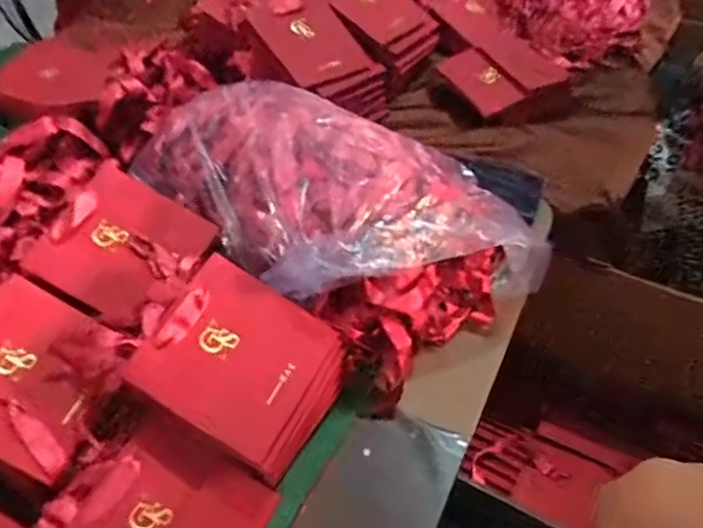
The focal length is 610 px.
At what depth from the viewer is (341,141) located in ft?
2.066

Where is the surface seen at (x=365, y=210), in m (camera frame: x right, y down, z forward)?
(0.014, -0.050, 0.579)

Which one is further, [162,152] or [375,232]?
[162,152]

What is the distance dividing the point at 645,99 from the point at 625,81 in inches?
1.66

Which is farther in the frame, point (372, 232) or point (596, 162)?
point (596, 162)

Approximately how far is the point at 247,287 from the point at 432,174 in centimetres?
22.4

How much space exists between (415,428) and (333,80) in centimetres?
48.7

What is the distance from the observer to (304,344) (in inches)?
22.22

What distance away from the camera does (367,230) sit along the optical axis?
55.3 centimetres

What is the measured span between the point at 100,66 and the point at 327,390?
644 millimetres

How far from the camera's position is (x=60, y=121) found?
28.81 inches

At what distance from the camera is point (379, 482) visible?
57.7cm

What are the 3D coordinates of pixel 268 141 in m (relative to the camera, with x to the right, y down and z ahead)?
(-0.089, -0.131, 0.652)

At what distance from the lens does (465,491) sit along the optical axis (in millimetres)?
637

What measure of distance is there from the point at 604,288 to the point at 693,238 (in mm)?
164

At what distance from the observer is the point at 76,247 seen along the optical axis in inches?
23.93

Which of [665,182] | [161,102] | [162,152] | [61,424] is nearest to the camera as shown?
[61,424]

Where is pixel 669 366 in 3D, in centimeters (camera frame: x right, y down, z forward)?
(45.5, 14.7, 87.6)

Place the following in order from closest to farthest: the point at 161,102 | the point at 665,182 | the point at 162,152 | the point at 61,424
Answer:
the point at 61,424 → the point at 162,152 → the point at 161,102 → the point at 665,182

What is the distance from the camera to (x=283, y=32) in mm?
835

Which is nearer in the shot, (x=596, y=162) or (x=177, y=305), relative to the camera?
(x=177, y=305)

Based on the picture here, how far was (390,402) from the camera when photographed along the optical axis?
0.602m

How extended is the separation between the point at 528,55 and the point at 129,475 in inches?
32.28
